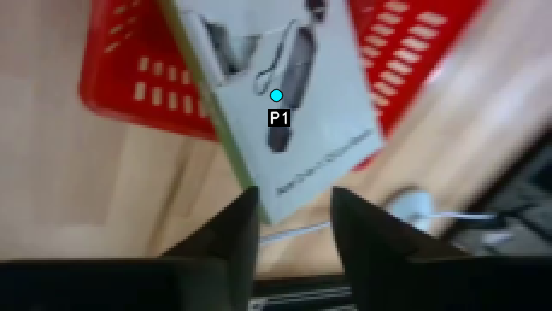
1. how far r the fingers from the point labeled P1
0.047 m.
